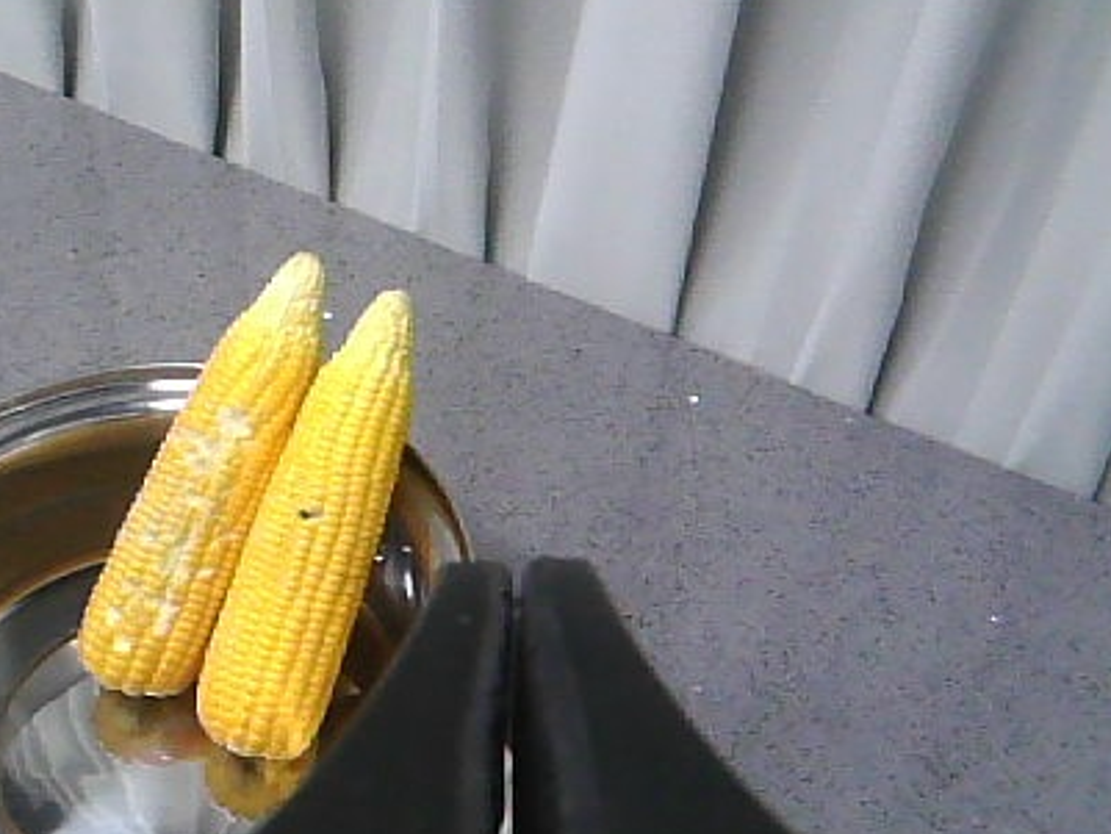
<question>How broad is the yellow corn cob at [173, 558] (centimetres)? Digits only.</question>
<answer>4.4</answer>
<question>Can you estimate how long the yellow corn cob at [173, 558] is (centimetres)? Digits only.</question>
<answer>17.7</answer>
